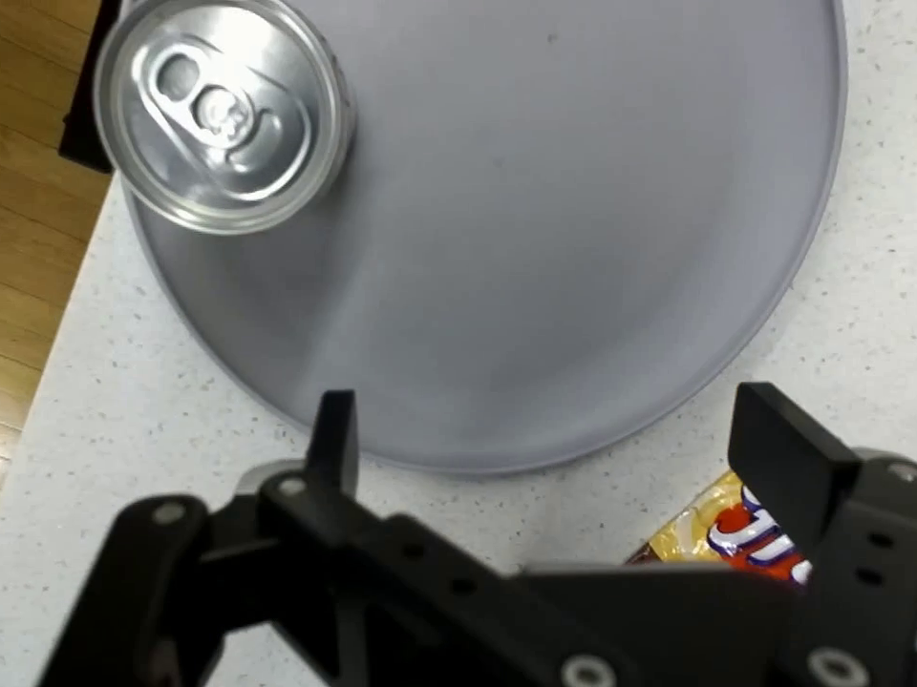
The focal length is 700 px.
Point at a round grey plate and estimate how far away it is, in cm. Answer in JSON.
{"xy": [503, 314], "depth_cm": 28.7}
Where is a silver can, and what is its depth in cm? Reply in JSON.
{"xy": [225, 120], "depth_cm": 15.6}
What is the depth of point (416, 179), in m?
0.27
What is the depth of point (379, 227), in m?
0.27
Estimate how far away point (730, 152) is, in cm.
27.4
